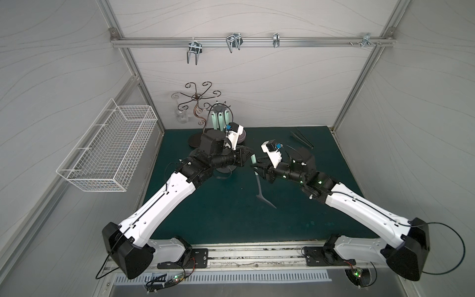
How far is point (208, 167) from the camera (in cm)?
52.5
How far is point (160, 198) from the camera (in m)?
0.440
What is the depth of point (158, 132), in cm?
123.4
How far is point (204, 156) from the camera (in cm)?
52.7
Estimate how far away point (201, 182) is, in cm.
51.7
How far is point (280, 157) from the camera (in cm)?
61.4
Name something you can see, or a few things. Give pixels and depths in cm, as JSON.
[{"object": "clear wine glass", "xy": [180, 114], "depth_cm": 100.7}, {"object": "black tongs", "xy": [307, 143], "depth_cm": 115.9}]
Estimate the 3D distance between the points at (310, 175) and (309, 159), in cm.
6.1
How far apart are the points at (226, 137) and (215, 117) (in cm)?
17.7
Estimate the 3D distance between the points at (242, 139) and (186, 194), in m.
0.649
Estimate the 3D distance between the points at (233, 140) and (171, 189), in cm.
25.3
